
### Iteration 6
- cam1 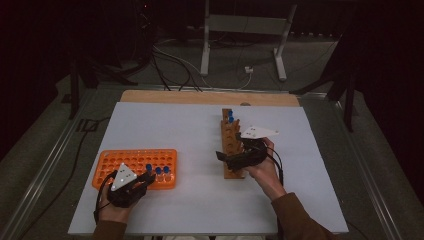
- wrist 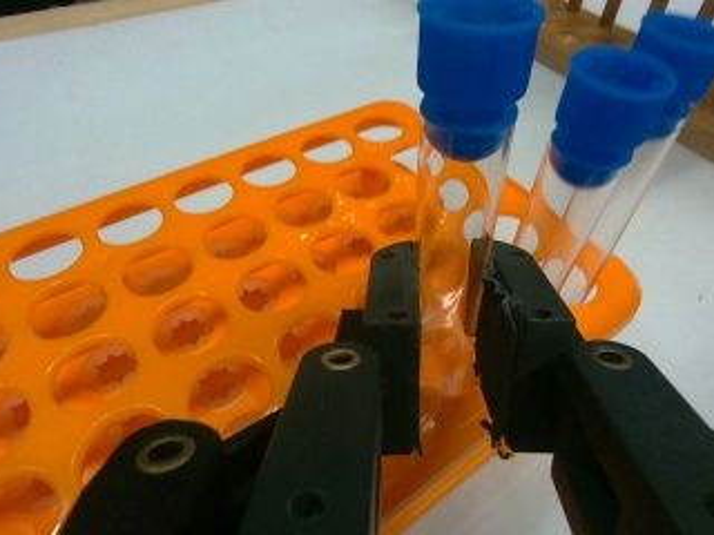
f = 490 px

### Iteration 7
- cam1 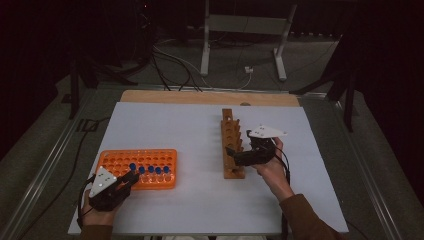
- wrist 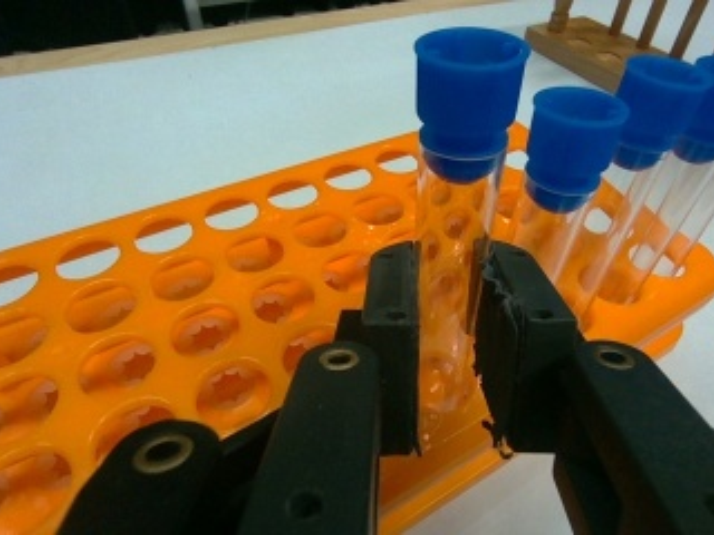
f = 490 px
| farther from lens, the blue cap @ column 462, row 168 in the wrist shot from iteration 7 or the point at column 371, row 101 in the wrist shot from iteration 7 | the point at column 371, row 101 in the wrist shot from iteration 7 |
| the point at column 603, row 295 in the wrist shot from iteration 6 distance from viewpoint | 12.8 centimetres |
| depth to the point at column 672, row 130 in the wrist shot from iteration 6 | 8.7 centimetres |
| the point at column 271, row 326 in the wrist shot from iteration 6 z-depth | 12.3 centimetres |
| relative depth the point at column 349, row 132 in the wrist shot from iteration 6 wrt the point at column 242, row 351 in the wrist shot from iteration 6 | 6.1 centimetres |
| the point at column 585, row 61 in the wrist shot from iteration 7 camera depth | 35.1 centimetres |
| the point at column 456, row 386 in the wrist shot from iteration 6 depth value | 9.2 centimetres |
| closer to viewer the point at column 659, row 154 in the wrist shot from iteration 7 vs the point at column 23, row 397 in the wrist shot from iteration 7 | the point at column 659, row 154 in the wrist shot from iteration 7 |
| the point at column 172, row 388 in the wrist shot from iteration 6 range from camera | 11.3 centimetres |
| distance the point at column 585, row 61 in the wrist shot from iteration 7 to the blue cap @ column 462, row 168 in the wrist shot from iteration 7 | 35.0 centimetres |
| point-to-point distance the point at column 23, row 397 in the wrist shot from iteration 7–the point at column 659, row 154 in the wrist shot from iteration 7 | 15.9 centimetres |
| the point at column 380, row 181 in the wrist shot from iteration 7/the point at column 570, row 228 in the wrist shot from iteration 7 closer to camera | the point at column 570, row 228 in the wrist shot from iteration 7 |
